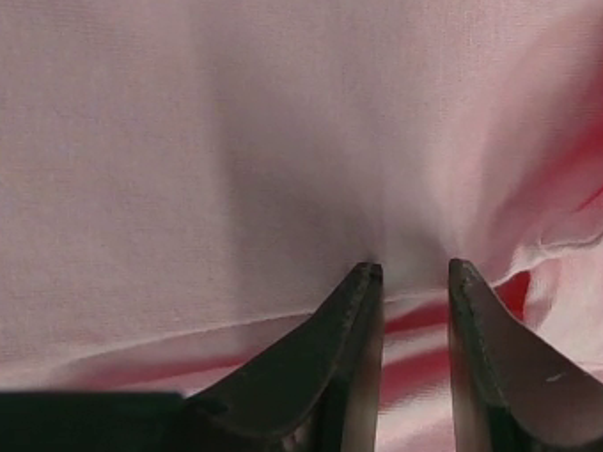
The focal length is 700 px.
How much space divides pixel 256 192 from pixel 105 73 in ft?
0.109

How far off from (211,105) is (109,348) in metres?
0.050

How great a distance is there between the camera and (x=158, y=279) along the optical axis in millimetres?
133

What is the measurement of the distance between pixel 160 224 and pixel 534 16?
0.079 m

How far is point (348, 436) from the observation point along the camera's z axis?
0.261 ft

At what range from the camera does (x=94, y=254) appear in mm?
128

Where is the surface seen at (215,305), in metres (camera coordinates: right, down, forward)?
(-0.016, 0.015, 0.139)

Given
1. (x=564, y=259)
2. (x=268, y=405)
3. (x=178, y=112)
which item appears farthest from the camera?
(x=564, y=259)

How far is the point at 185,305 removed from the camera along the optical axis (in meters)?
0.137

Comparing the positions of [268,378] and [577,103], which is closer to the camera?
[268,378]

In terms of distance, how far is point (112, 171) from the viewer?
122 mm

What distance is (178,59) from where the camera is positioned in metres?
0.116

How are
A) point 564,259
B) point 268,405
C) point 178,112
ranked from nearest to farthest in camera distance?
point 268,405 < point 178,112 < point 564,259

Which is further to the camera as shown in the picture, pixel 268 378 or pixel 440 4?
pixel 440 4

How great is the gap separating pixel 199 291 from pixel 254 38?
49 mm

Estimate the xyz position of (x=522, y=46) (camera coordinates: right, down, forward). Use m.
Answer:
(0.042, -0.034, 0.127)

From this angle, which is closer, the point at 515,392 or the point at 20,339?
the point at 515,392

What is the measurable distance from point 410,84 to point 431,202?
0.087 feet

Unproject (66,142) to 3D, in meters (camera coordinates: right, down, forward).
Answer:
(-0.037, -0.014, 0.118)

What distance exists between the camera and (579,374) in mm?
82

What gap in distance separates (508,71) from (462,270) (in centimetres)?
4.0

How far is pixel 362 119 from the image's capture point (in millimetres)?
129

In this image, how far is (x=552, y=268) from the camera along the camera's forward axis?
0.150 metres
